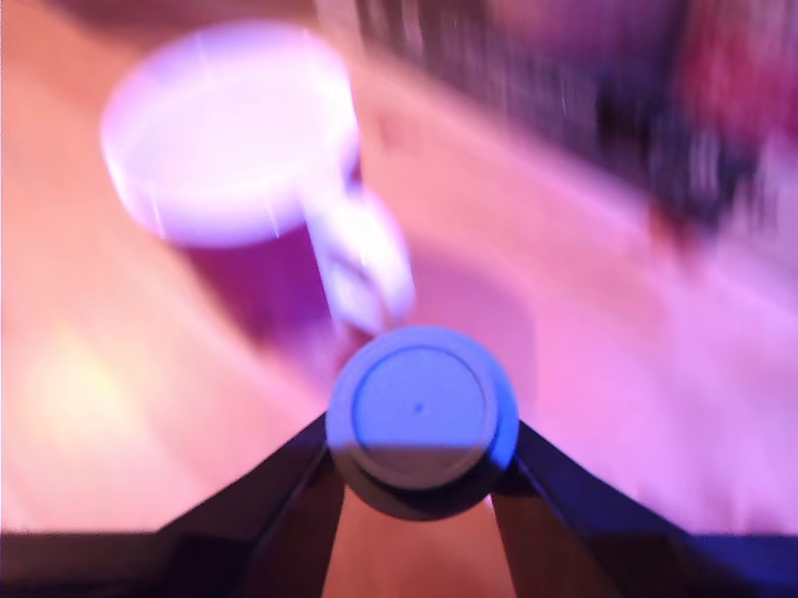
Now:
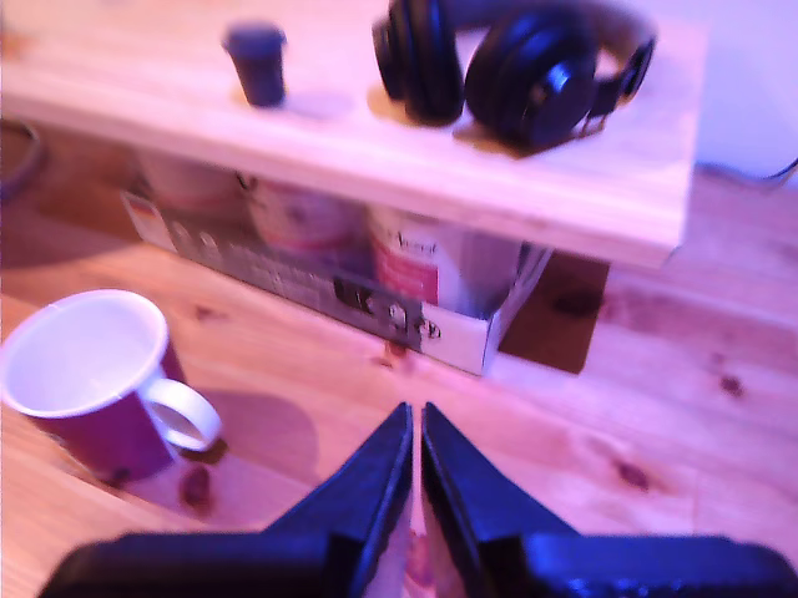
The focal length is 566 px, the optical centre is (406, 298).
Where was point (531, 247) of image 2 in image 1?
out of view
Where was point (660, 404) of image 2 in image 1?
out of view
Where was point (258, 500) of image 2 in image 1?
hidden
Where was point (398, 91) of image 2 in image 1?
out of view
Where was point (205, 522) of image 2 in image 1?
hidden
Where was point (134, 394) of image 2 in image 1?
[305, 228]
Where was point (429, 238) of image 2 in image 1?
out of view
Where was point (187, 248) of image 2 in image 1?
[376, 44]
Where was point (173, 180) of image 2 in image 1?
out of view
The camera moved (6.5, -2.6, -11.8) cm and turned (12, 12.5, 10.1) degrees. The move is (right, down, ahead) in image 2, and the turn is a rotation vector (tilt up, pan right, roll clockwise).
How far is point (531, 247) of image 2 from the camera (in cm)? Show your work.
In image 1: out of view, so can't triangulate
Depth by eye ~ 36.9 cm
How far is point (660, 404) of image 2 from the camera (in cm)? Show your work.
In image 1: out of view, so can't triangulate
Depth by eye ~ 37.1 cm
